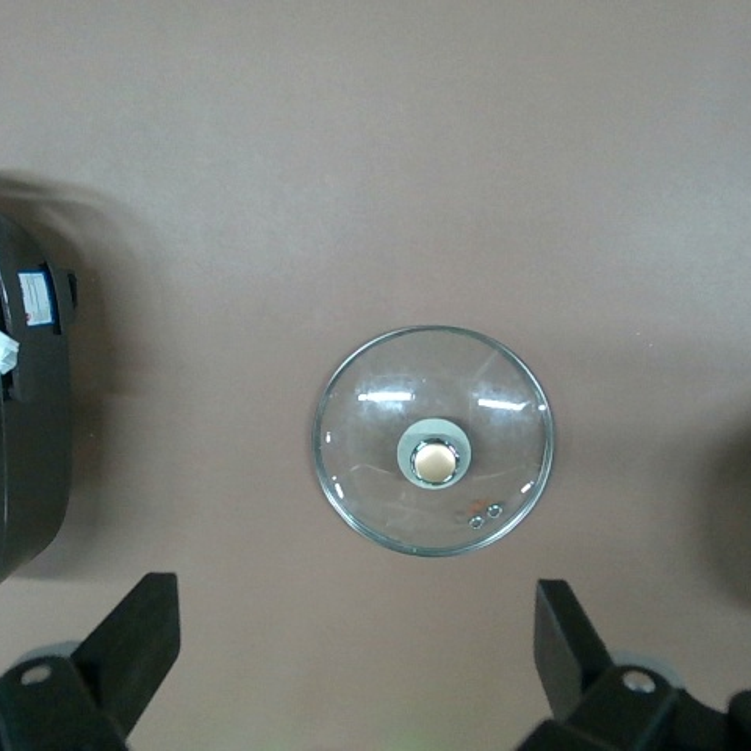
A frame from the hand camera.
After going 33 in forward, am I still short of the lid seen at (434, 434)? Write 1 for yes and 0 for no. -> 0
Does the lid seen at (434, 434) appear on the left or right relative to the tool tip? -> Right.
